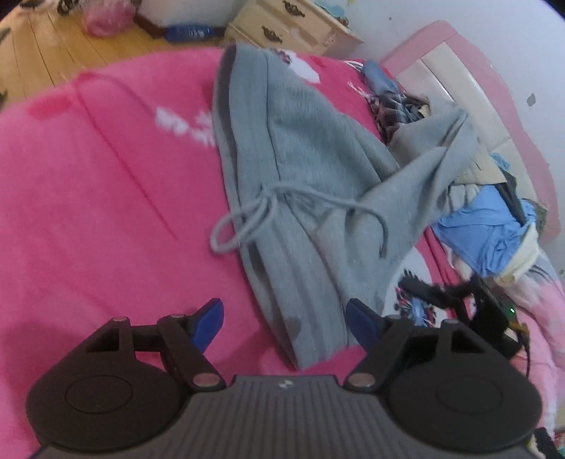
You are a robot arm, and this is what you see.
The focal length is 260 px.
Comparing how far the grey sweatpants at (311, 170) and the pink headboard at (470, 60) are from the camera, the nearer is the grey sweatpants.
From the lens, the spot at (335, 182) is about 30.1 cm away.
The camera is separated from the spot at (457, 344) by 7.8 cm.
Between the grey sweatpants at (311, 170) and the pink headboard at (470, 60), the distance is 137.3 cm.
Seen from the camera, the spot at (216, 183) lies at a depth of 21.8 cm.
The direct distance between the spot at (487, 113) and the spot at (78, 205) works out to 157.4 cm.
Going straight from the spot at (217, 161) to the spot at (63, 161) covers 13.7 cm.
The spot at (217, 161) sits 22.7 cm from the camera.
